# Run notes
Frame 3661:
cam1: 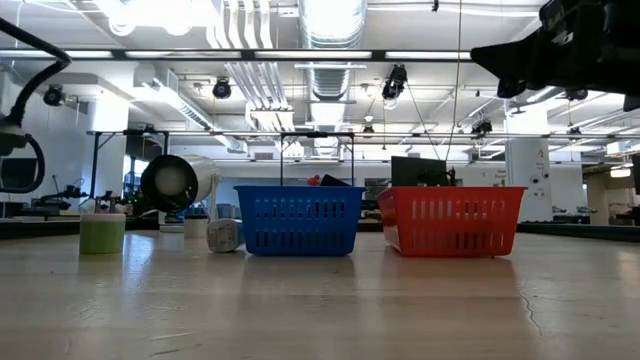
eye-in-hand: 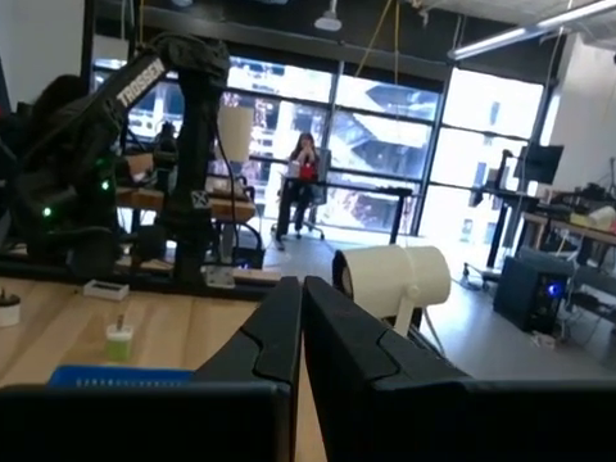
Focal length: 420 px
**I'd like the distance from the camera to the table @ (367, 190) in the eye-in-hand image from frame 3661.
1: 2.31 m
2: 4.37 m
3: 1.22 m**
2

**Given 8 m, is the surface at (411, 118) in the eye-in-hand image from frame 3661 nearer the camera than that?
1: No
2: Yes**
2

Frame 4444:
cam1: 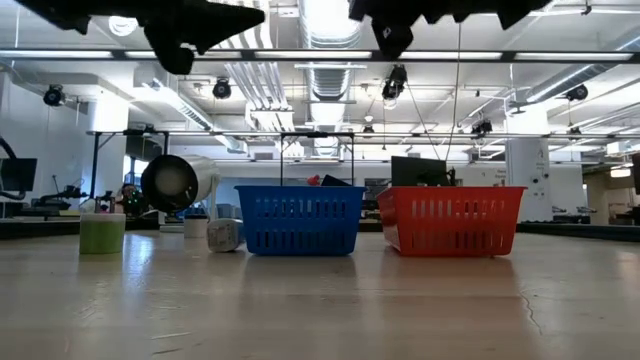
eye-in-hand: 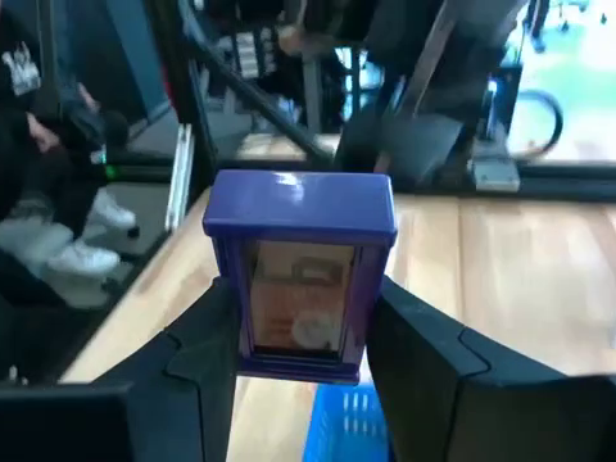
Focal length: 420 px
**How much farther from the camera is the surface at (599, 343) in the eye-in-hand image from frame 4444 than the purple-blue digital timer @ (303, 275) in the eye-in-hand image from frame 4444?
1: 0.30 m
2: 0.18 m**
1

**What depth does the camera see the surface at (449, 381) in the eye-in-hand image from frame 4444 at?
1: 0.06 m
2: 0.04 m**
1

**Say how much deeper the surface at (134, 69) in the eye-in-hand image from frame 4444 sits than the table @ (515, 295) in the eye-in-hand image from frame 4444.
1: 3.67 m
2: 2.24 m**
2

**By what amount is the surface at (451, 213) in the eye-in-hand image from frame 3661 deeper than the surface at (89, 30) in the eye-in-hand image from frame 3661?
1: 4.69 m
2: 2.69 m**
2

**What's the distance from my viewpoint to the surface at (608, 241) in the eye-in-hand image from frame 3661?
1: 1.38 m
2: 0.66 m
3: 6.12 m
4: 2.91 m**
4

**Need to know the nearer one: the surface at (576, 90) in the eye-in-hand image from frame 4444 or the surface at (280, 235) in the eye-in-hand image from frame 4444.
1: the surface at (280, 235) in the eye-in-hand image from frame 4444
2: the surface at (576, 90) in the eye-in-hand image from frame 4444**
1

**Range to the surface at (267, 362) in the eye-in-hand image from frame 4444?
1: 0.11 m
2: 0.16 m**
1

